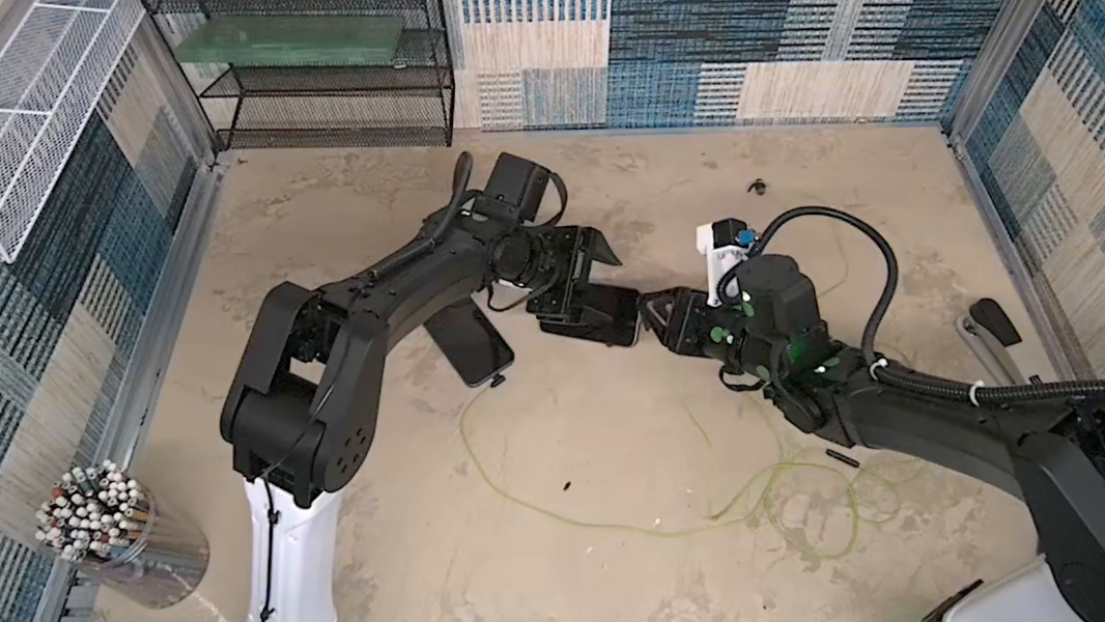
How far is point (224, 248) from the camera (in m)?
1.114
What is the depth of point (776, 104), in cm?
125.3
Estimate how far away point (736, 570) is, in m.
0.833
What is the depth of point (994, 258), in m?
1.092
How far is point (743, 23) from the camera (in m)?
1.130
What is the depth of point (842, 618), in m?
0.802
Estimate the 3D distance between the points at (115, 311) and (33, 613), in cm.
34.9
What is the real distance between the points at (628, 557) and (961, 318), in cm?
52.7
